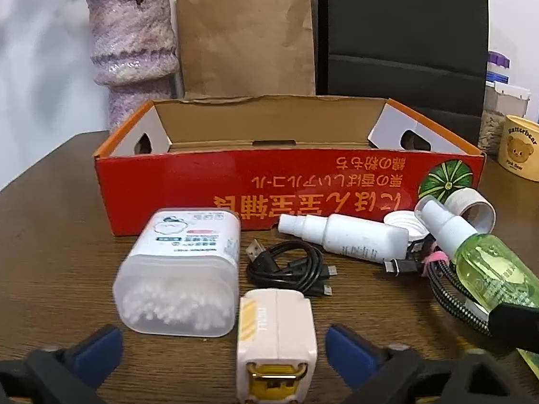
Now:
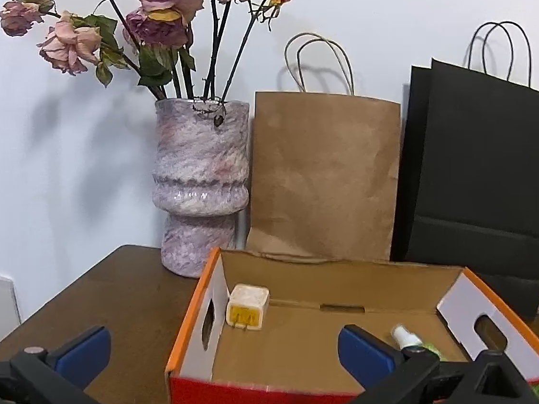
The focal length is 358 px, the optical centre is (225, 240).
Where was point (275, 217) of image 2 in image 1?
[204, 77]
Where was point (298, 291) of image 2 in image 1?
[229, 131]
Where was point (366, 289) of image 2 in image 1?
[293, 122]
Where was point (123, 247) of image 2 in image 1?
[77, 136]
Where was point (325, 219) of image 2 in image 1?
[249, 70]
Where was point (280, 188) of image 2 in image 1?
[205, 51]
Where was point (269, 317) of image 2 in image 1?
hidden
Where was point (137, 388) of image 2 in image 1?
[85, 212]
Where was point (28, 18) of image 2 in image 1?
out of view
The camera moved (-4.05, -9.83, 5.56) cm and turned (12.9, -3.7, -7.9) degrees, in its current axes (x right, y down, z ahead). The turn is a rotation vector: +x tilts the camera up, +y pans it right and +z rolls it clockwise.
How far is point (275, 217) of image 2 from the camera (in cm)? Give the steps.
Same point in image 1: (204, 77)
Lens distortion: too large to triangulate
Estimated depth ≈ 49.9 cm
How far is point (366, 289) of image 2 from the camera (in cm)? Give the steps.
Same point in image 1: (293, 122)
Lens distortion: too large to triangulate
Estimated depth ≈ 41.6 cm
